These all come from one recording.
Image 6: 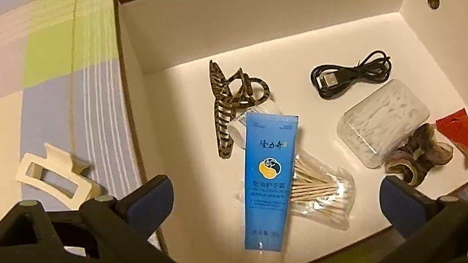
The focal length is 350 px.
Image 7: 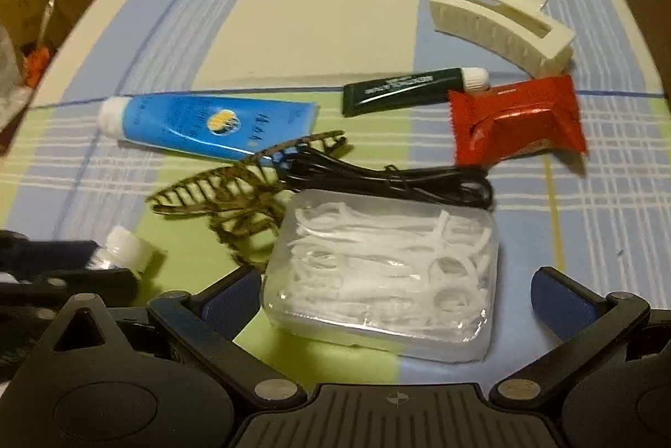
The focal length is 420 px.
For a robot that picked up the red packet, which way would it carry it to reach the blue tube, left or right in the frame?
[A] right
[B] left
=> B
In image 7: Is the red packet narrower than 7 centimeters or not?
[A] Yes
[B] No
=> A
